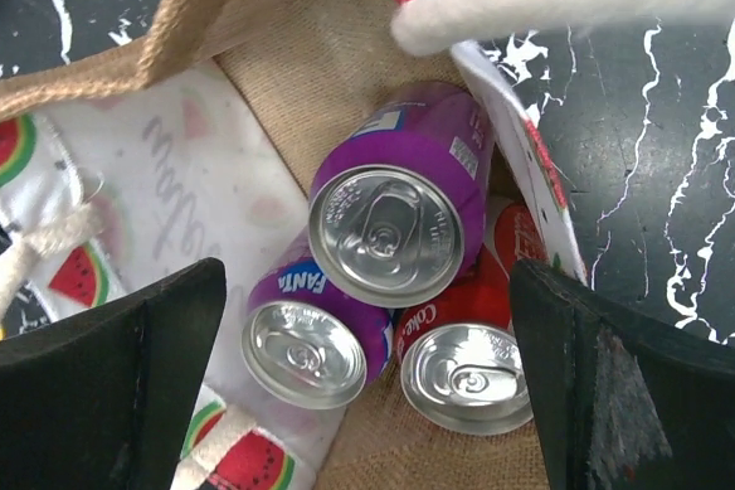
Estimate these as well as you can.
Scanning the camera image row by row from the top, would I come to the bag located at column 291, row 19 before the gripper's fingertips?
yes
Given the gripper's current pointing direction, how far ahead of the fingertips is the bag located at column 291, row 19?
15.4 centimetres
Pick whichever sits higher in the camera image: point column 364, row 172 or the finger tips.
point column 364, row 172
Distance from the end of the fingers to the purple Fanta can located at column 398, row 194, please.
2.8 centimetres
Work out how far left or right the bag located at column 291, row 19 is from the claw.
4.2 centimetres left
